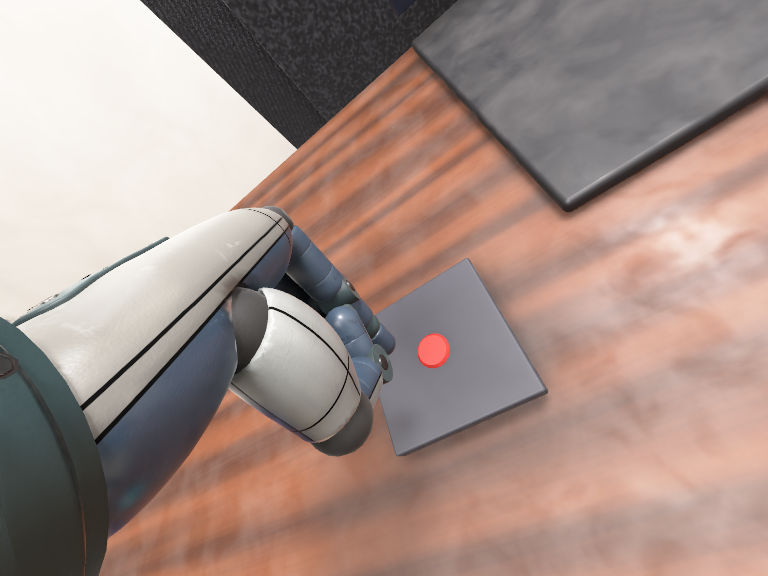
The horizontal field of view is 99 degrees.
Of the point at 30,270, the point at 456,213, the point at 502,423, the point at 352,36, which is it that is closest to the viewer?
the point at 502,423

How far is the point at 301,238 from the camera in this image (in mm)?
131

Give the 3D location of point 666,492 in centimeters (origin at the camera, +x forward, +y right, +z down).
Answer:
(16.4, 14.2, 10.3)

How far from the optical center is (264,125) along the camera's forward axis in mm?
1315

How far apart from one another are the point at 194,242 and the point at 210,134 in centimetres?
148.4

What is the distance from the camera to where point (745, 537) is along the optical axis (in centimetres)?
14.6

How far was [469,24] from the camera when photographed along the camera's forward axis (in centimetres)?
37.1

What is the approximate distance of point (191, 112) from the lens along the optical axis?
120.9 cm

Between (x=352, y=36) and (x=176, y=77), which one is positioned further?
(x=176, y=77)

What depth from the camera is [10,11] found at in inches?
35.44

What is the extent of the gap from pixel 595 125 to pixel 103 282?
0.991 feet

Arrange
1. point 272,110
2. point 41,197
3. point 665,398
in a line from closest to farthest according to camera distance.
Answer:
point 665,398
point 272,110
point 41,197

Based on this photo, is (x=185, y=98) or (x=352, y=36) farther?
(x=185, y=98)

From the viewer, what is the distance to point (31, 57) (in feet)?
3.218

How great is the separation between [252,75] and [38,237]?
147.8 cm

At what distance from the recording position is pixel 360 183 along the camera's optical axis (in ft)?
1.292

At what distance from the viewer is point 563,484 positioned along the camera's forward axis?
0.613ft

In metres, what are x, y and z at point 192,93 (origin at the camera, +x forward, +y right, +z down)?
(1.164, -0.683, -0.693)

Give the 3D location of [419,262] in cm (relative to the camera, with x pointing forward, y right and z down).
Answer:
(30.1, 3.3, -2.4)

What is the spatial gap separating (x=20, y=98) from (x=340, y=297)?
1578 mm

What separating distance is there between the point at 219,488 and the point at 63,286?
1.956 meters

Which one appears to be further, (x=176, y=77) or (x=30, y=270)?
(x=30, y=270)

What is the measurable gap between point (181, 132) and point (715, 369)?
5.160ft
